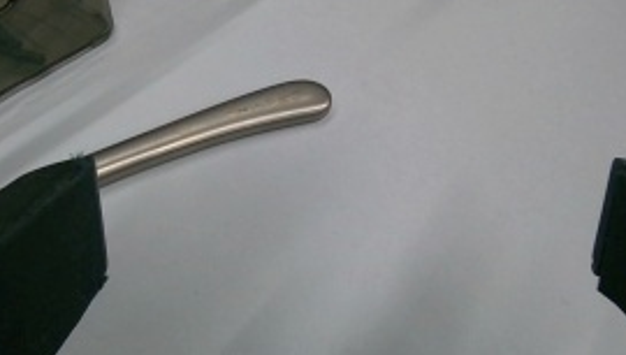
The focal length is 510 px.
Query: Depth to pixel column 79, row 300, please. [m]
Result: 0.08
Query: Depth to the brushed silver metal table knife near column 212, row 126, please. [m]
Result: 0.17
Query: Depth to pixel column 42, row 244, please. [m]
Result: 0.07
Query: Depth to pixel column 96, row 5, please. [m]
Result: 0.18
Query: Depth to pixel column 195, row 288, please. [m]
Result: 0.14
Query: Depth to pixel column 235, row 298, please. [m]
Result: 0.14
